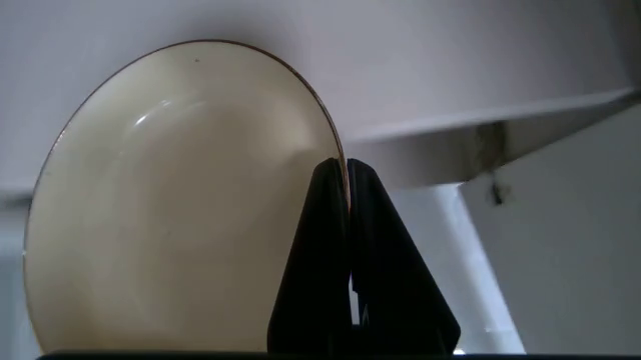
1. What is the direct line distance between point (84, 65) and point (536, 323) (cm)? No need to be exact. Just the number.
45
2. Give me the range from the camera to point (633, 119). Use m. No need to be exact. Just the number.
0.16
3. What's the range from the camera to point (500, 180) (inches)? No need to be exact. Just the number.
12
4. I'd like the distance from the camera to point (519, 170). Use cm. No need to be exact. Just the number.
27
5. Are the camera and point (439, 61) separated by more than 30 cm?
No
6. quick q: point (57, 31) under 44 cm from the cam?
Yes
